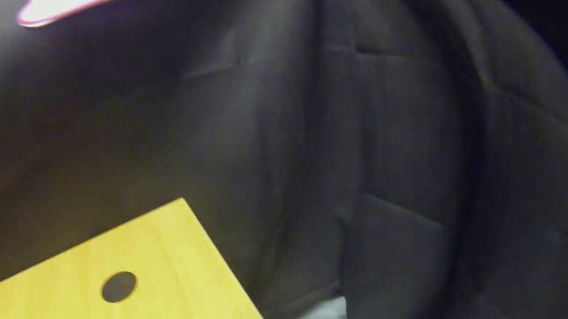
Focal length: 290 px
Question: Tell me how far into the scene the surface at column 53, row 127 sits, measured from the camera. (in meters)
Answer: ~0.300 m

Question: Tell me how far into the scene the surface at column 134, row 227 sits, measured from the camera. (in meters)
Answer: ~0.400 m

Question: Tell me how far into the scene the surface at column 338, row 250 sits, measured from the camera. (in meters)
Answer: ~0.774 m

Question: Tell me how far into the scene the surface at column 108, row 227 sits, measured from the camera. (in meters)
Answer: ~0.399 m

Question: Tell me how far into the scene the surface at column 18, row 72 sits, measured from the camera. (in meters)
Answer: ~0.242 m

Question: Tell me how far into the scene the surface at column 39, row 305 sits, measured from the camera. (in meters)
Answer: ~0.234 m

